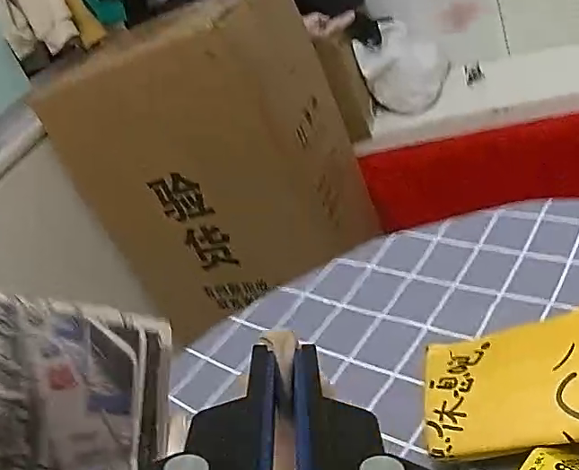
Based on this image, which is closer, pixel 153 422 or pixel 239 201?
pixel 153 422

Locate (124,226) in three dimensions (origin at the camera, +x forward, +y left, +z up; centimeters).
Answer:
(108.8, 33.4, 1.7)

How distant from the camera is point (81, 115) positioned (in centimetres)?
93.1

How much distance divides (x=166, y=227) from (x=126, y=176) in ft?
0.42

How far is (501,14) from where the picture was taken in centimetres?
130.6

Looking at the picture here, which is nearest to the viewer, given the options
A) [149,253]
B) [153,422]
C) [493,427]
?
[153,422]

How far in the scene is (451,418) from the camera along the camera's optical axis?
225 mm

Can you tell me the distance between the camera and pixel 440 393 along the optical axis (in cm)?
23.7

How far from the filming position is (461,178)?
123.8 centimetres

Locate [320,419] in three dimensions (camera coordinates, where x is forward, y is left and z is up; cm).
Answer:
(9.5, -0.6, -3.3)

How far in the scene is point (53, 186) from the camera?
101.6 cm

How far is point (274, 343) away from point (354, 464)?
45 millimetres

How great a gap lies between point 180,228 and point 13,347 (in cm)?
90.7

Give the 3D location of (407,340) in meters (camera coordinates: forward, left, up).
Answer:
(0.328, -0.071, -0.064)

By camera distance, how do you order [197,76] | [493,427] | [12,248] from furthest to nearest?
[12,248]
[197,76]
[493,427]

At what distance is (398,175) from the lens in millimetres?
1281

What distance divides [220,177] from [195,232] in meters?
0.15

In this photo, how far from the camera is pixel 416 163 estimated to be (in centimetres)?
125.0

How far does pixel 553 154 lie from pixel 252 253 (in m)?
0.69

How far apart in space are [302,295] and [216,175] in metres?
0.59

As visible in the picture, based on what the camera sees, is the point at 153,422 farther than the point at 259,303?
No

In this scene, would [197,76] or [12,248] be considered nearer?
[197,76]

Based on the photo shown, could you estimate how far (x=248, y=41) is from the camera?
2.749 ft
